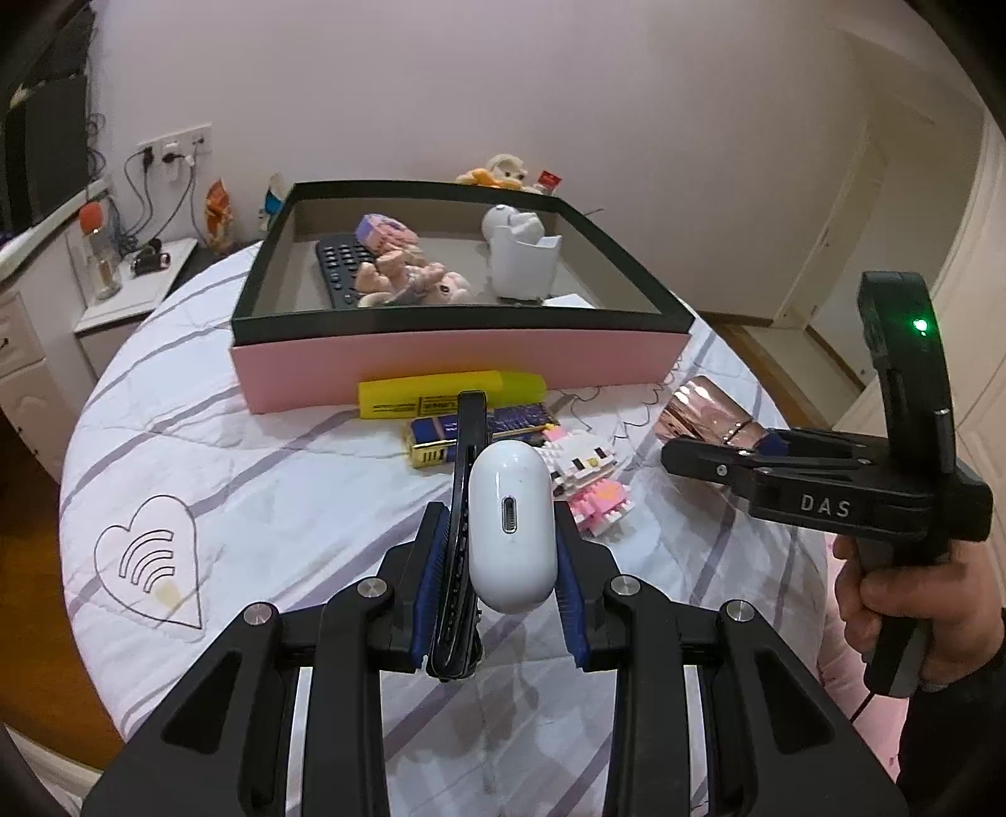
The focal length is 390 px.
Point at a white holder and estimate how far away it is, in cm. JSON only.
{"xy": [522, 258], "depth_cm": 26.9}
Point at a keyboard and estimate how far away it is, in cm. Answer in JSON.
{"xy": [343, 268], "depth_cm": 25.6}
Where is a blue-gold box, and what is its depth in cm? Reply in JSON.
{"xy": [441, 434], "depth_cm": 18.4}
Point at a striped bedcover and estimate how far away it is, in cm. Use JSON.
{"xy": [252, 478], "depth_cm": 15.4}
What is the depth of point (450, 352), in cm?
19.5
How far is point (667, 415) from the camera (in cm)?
19.4
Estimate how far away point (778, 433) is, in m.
0.183
